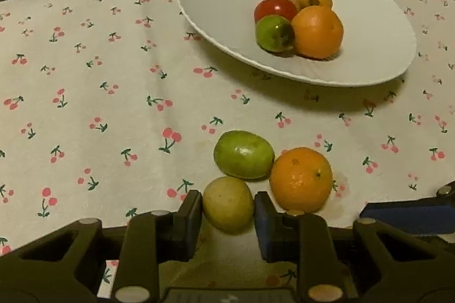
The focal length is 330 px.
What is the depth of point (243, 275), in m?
0.16
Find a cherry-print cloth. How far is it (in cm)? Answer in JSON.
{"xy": [57, 98], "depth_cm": 21.5}
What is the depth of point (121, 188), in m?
0.18
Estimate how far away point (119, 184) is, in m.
0.18
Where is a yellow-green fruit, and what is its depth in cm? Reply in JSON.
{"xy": [227, 210], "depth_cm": 15.3}
